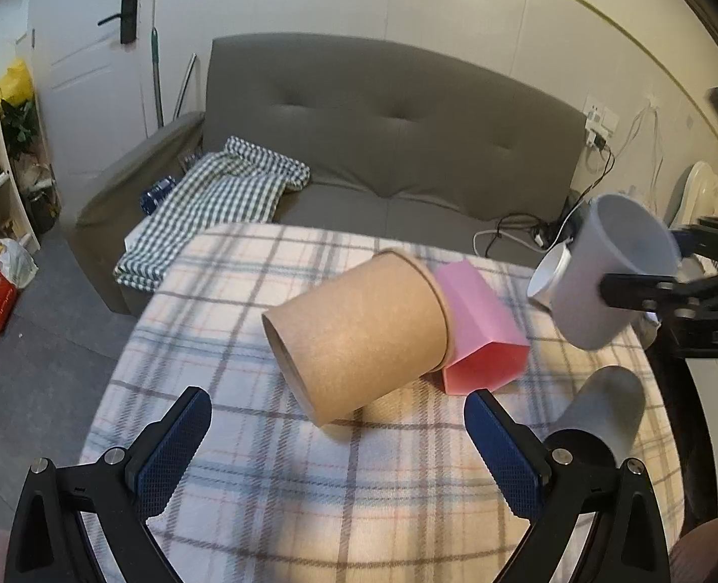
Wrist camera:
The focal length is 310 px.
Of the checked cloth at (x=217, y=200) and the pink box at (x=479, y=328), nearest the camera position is the pink box.
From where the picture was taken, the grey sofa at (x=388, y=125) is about 74 centimetres away.
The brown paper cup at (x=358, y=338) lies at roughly 15 centimetres from the camera.
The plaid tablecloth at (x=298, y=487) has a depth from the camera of 15 centimetres.
